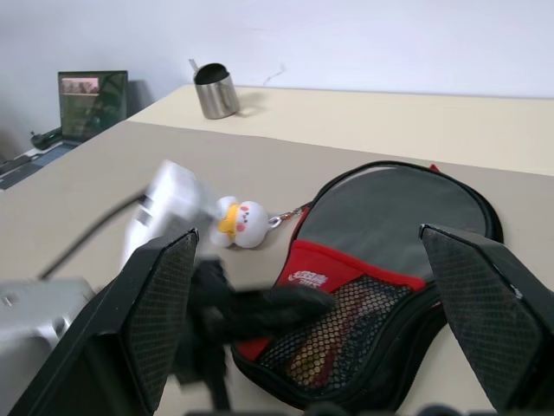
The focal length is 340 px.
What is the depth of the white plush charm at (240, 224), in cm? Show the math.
Physical span ≈ 4.8 cm
Endpoints: (236, 244), (246, 201)
Span in pixels = √((246 − 236)² + (244 − 201)²) = 44 px
Depth = focal length × physical span ÷ span in pixels = 340 × 4.8 ÷ 44 = 37.1 cm
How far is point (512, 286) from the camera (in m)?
0.067
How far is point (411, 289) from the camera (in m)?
0.264
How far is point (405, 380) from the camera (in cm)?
23.2
